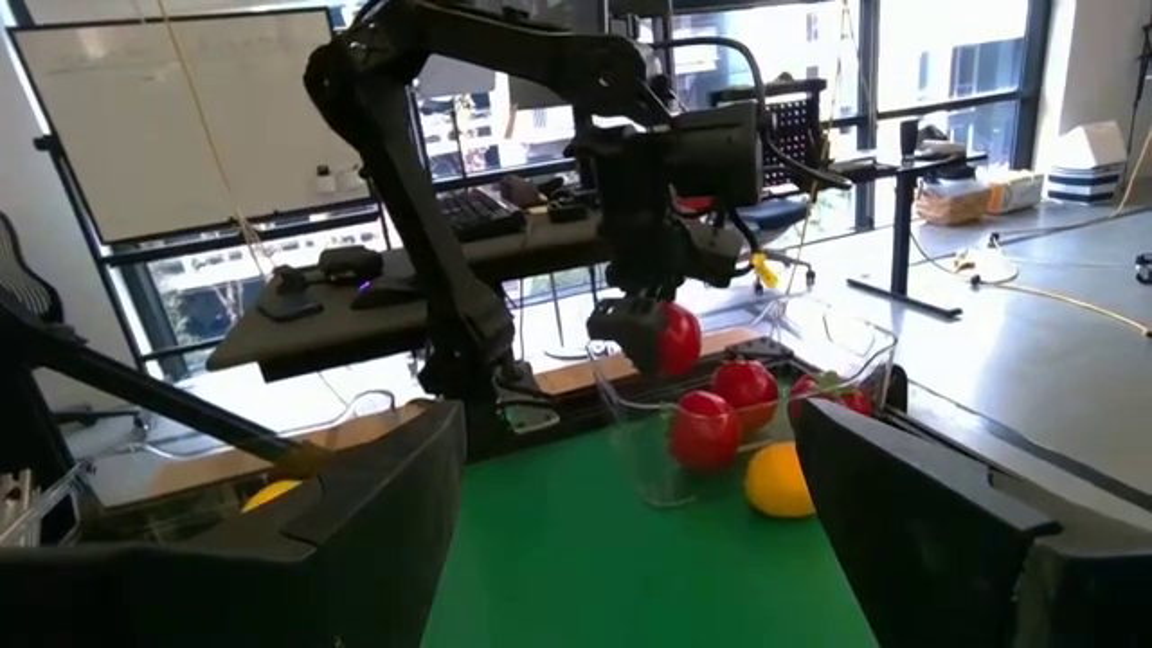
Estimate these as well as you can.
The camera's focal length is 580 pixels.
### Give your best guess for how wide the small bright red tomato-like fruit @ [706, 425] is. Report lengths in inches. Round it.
Maybe 2 in.

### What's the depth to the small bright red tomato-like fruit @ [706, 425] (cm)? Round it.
I'd say 49 cm.

